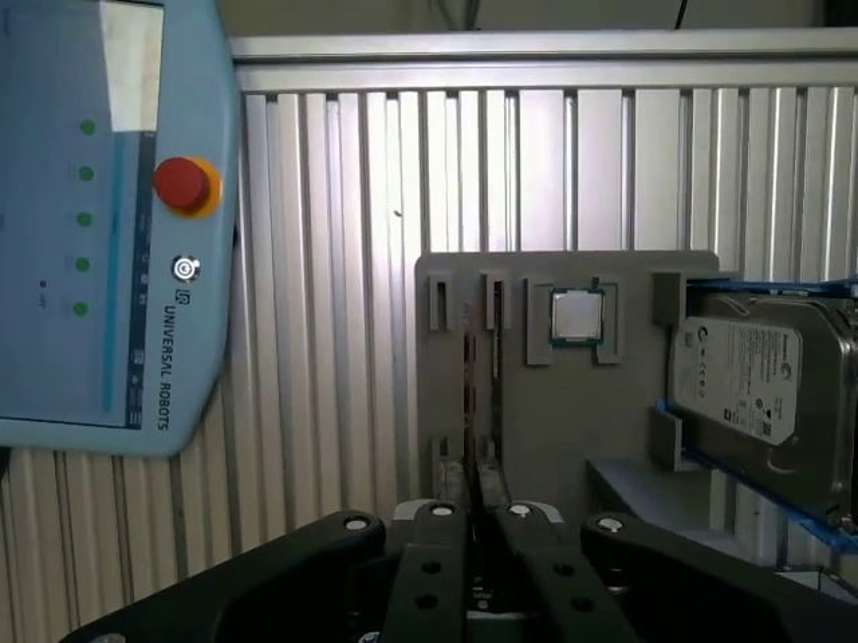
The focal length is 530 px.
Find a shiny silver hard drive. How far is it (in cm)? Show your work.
Pixel: (764, 398)
Opposite edges: (763, 295), (763, 488)
Size in the image = 488 - 295 = 193 px
True size: about 9.8 cm
Depth = focal length * true size / size in the image = 530 * 9.8 / 193 = 26.9 cm
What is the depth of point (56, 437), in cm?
33.1
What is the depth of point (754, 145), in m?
0.36
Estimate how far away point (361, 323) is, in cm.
36.3
